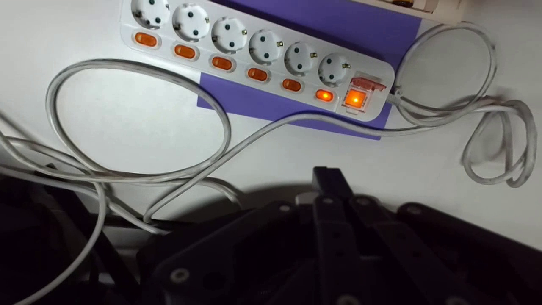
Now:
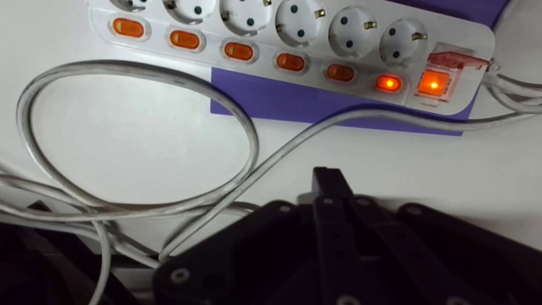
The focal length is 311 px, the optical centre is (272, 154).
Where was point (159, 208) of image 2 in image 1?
[148, 176]
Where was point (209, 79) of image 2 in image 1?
[198, 81]
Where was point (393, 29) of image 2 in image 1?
[329, 59]
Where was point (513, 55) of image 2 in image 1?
[414, 86]
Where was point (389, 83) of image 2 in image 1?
[325, 95]
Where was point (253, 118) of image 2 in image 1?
[228, 113]
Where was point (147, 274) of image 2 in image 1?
[132, 233]
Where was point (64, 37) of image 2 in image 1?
[93, 39]
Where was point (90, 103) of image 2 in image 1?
[105, 90]
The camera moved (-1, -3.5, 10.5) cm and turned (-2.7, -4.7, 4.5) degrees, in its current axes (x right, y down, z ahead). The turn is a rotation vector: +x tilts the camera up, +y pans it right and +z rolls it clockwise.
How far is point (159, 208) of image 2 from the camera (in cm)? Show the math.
In image 1: (148, 176)
Lens distortion: small
Without the rotation = (148, 176) rotated by (2.7, 4.7, -4.5) degrees = (178, 169)
Disparity in y = 169 - 208 = -39 px
Pixels from centre = 169 - 154 = 15 px
Depth = (focal length · move down - pixels from centre · move ahead) / disparity = (311 · (-3.5) - 15 · 10.5) / (-39) = (-1088.5 - 157.5) / (-39) = -1246 / (-39) = 31.9 cm
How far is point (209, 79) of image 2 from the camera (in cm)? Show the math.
In image 1: (198, 81)
Lens distortion: small
Without the rotation = (198, 81) rotated by (2.7, 4.7, -4.5) degrees = (218, 72)
Disparity in x = 218 - 209 = 9 px, too small to triangulate
Depth by eye ≈ 28.5 cm
